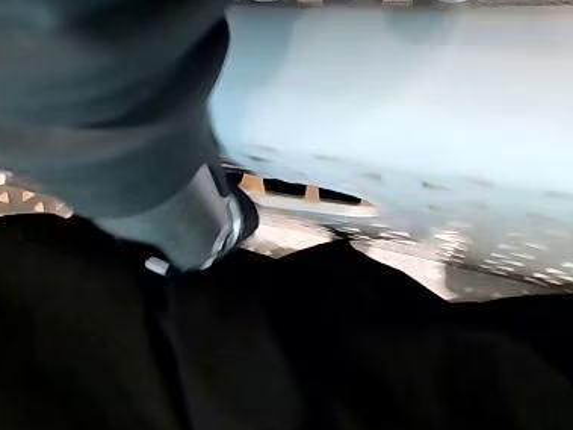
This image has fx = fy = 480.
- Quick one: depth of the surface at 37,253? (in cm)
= 19.0
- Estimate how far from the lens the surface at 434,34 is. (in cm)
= 7.4
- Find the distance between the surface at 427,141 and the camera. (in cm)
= 7.8
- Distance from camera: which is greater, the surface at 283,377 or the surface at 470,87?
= surface at 283,377
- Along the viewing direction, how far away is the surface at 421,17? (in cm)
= 7.5
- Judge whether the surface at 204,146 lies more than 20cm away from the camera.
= No.
